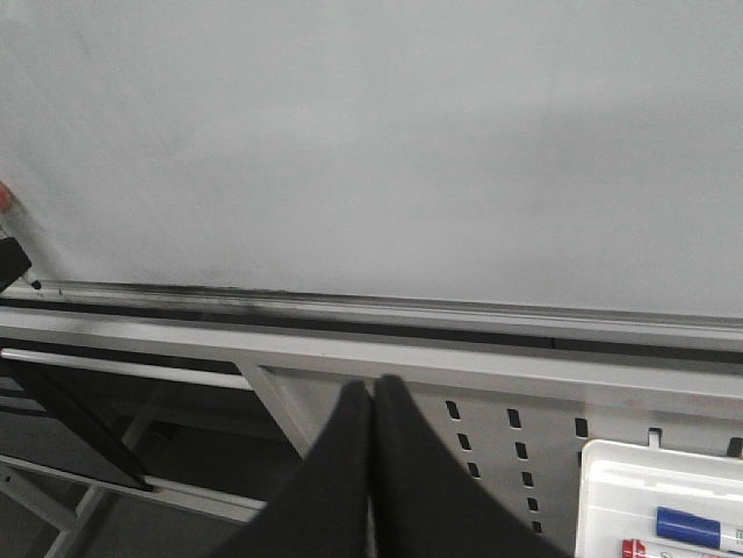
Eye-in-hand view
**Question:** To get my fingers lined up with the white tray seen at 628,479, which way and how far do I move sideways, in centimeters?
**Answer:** right: 15.2 centimeters

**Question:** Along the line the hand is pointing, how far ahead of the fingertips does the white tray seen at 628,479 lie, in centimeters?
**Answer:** 17.3 centimeters

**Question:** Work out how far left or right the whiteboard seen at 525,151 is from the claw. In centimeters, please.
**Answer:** right: 5.6 centimeters

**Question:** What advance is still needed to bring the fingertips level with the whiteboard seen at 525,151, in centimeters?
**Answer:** 11.4 centimeters

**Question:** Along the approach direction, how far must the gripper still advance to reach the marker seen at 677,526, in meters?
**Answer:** 0.144 meters

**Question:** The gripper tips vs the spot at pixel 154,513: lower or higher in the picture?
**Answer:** higher

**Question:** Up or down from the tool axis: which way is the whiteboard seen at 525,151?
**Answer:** up

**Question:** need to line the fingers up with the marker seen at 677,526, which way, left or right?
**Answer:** right

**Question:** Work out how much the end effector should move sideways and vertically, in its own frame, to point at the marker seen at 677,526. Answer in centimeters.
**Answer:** right: 16.7 centimeters, down: 17.3 centimeters

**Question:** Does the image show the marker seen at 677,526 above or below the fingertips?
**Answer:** below

